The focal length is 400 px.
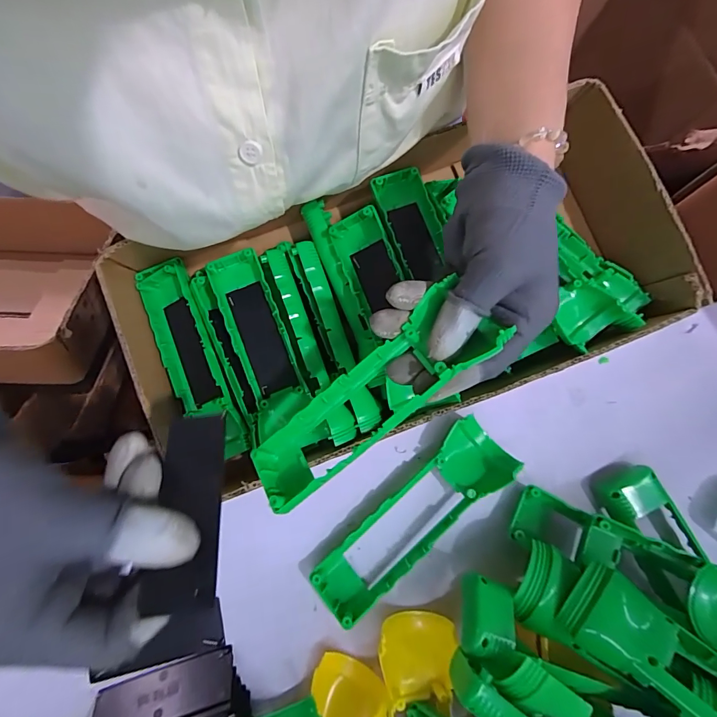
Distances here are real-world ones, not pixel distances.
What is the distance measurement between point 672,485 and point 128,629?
36.1 centimetres

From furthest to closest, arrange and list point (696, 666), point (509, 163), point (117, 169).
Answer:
point (696, 666) > point (509, 163) > point (117, 169)

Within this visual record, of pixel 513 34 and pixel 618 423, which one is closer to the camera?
pixel 513 34

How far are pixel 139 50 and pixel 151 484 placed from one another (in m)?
0.192

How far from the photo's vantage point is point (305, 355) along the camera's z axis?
0.310 meters

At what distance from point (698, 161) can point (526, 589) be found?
0.579 meters

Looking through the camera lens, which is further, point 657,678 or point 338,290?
point 338,290

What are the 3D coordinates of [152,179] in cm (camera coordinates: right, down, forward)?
(-10.5, -9.1, 19.2)

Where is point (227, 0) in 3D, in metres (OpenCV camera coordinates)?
(-0.053, -0.143, 0.149)

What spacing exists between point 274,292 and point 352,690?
0.278 m

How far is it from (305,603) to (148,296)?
26.8 centimetres

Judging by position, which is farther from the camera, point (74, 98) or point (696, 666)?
point (696, 666)

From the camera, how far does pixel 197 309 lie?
1.038 feet

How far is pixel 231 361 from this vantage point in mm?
307

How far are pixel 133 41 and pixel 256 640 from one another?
35.1 centimetres

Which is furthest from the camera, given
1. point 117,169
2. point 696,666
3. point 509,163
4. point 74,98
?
point 696,666

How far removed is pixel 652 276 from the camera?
0.345m

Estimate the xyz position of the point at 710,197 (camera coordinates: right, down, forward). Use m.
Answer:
(0.284, -0.132, 0.335)

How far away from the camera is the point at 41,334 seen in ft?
1.449

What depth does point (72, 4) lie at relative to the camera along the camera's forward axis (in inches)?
5.45

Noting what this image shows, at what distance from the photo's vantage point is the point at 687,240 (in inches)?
12.43

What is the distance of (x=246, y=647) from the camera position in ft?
0.939

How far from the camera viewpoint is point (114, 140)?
17.4 centimetres
